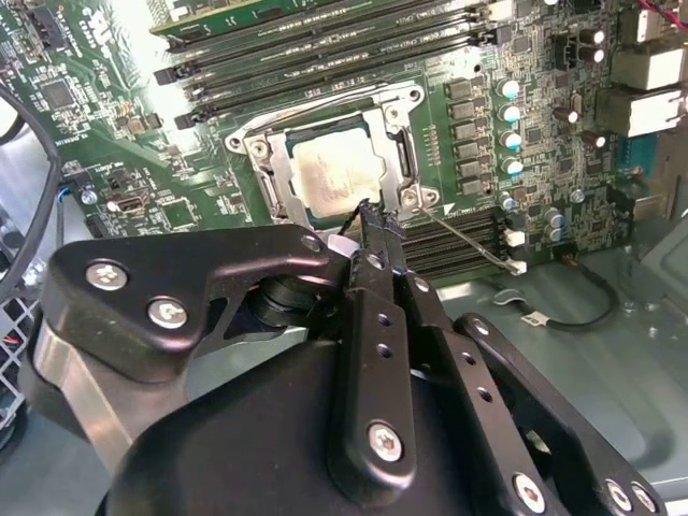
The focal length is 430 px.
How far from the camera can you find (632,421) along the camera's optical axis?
17.1cm

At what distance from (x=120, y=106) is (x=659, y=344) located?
281 millimetres

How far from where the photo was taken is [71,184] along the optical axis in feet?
0.74

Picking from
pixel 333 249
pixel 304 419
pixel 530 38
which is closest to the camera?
pixel 304 419

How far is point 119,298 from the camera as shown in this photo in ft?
0.22

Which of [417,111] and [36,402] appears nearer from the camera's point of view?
[36,402]

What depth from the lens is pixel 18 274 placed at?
189mm

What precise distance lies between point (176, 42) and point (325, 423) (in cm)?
18.0

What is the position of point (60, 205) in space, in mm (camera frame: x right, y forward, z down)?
(-160, 241, -29)

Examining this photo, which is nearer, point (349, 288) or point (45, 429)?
point (349, 288)

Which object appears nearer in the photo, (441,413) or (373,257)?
(441,413)

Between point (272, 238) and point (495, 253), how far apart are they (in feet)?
0.60

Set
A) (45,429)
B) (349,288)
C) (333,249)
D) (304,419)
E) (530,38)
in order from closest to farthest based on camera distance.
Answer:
(304,419), (349,288), (333,249), (530,38), (45,429)

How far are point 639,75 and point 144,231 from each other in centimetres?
26.1

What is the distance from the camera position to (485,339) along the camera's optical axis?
112 millimetres

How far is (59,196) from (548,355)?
254 millimetres

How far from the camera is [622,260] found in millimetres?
241

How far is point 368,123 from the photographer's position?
0.687 feet

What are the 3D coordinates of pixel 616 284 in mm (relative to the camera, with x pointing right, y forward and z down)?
(150, 231, 15)

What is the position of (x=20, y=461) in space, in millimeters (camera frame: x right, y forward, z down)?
(-178, 233, 114)

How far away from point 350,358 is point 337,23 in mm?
169

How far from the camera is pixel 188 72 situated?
7.72 inches

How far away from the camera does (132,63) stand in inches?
7.83
